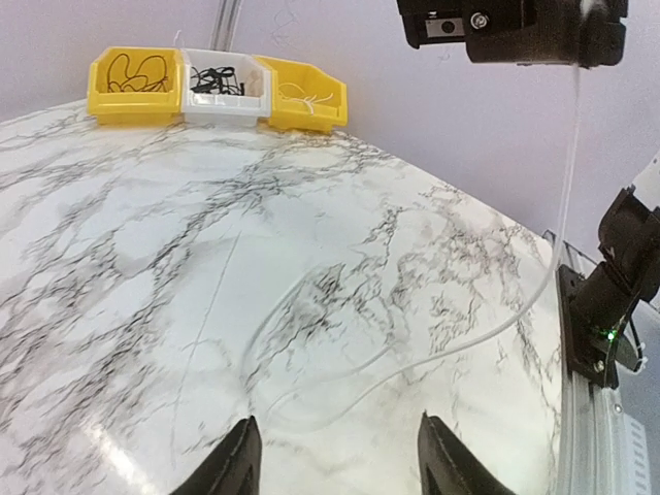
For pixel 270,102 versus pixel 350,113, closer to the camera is pixel 270,102.
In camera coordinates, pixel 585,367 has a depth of 25.2 centimetres.
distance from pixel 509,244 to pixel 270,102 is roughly 36.2 centimetres
